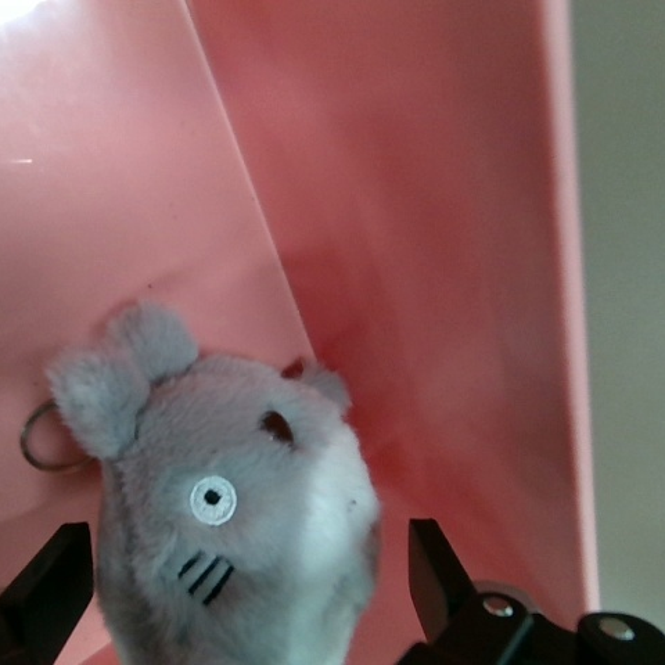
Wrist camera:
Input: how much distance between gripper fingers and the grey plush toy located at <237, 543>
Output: Estimated at 2.3 inches.
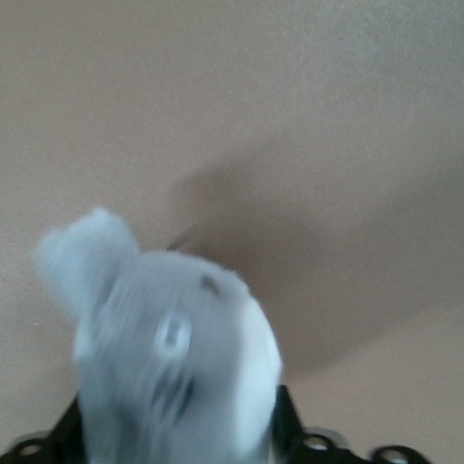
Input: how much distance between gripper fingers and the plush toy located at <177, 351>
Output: Estimated at 2.1 inches.
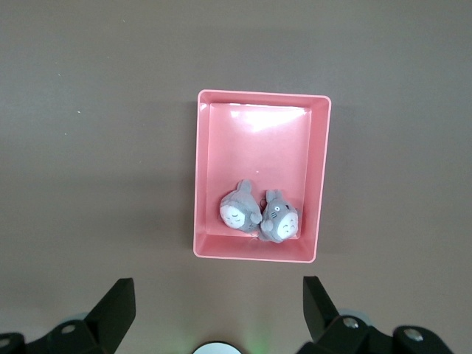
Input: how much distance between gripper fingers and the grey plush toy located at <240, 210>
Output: Estimated at 16.0 inches.
